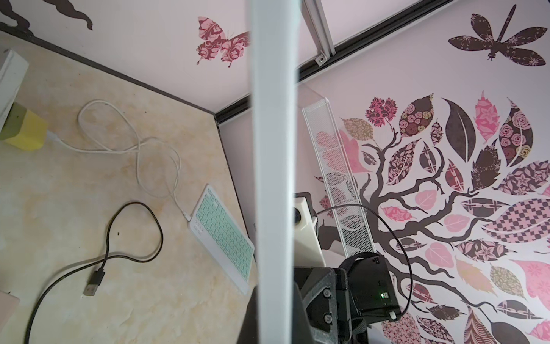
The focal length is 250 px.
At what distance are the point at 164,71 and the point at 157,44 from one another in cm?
8.8

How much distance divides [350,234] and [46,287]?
0.683 metres

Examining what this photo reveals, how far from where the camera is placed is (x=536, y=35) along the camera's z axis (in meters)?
0.625

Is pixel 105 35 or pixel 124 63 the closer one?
pixel 105 35

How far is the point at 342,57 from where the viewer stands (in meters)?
0.785

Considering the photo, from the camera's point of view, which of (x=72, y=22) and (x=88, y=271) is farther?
(x=72, y=22)

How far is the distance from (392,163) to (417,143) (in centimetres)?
8.2

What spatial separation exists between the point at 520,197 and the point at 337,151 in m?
0.451

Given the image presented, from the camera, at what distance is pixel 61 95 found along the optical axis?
15.67 inches

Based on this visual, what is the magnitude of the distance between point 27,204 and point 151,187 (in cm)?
20.4

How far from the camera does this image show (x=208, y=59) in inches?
24.90

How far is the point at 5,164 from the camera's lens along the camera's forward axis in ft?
1.012

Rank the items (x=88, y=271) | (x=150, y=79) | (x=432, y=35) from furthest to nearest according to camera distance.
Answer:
1. (x=432, y=35)
2. (x=150, y=79)
3. (x=88, y=271)

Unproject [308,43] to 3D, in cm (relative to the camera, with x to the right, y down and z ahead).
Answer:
(9.9, -35.3, 72.3)

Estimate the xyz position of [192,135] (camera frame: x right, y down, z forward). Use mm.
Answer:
(-230, -97, 706)

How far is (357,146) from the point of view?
0.779 meters

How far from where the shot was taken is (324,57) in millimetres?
775

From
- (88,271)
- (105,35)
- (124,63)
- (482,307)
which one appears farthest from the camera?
(482,307)

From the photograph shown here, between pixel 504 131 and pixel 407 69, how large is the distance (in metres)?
0.281

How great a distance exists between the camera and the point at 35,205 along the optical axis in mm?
323

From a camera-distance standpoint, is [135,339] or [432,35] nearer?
[135,339]

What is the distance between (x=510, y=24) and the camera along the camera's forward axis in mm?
644

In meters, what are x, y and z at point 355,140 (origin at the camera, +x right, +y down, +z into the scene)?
(0.246, -0.094, 0.783)
